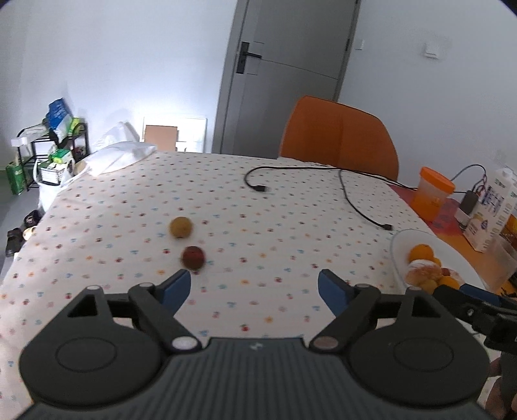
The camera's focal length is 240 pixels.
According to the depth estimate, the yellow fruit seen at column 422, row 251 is 11.7 in from the camera.
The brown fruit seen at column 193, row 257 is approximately 1.0 in in width.
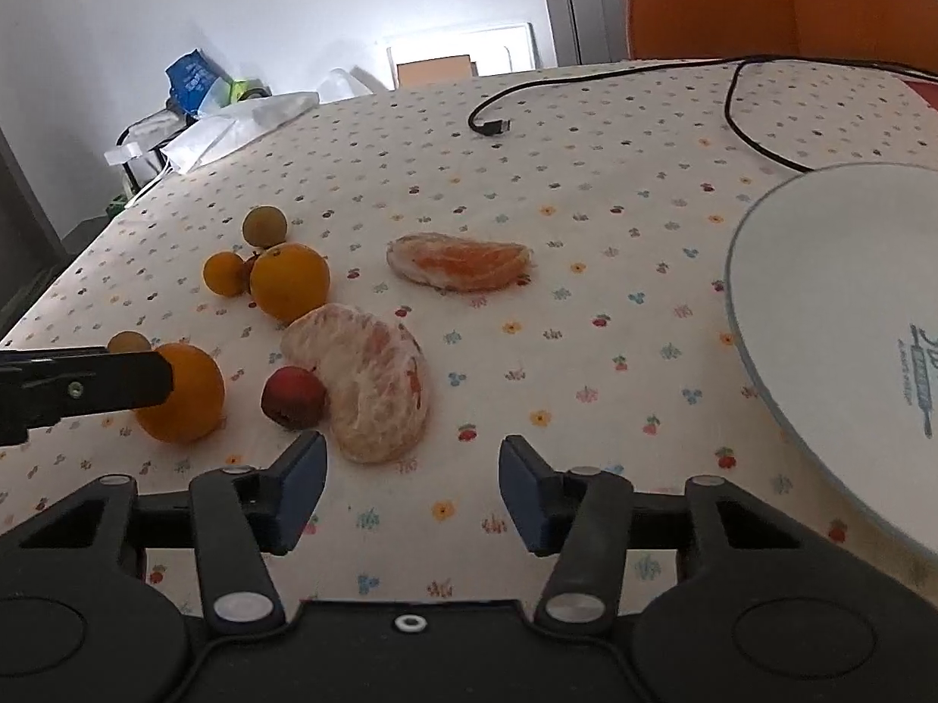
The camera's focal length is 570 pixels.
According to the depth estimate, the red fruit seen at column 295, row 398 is 8.3 in from the camera.
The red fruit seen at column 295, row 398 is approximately 1.0 in in width.
